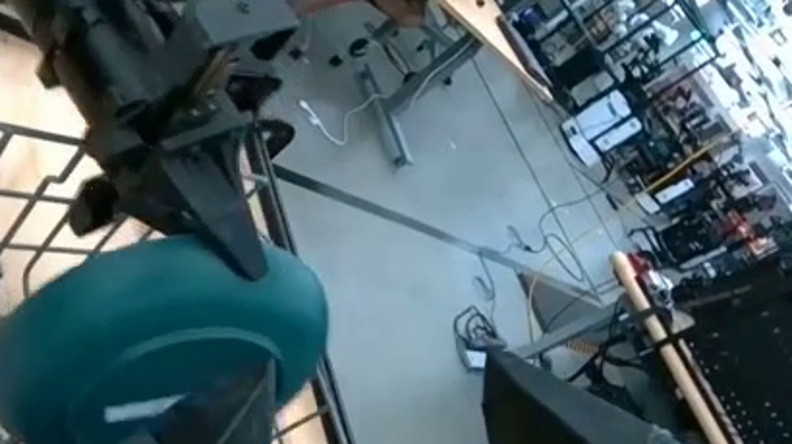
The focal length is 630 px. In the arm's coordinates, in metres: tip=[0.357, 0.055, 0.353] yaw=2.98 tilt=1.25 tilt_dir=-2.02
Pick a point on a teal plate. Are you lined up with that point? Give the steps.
Teal plate: at (157, 354)
Where the gripper would land if it went straight down: below the picture
Gap right in the picture ≈ 0.031 m
Gap up in the picture ≈ 0.117 m
Picture right, in the arm's axes = (cos(yaw), sin(yaw)) = (cos(2.98), sin(2.98)) = (-0.987, 0.161)
Picture up, in the arm's axes = (-sin(yaw), cos(yaw)) = (-0.161, -0.987)
Move = gap right × picture right + gap up × picture up = 0.031 × (-0.987, 0.161) + 0.117 × (-0.161, -0.987) = (-0.049, -0.110) m
Goal = tip + move = (0.357, 0.055) + (-0.049, -0.110) = (0.308, -0.055) m
Length of the move = √((-0.049)² + (-0.110)²) = 0.120 m
Lined up (within 0.02 m)? 0.120 ≥ 0.02, so no
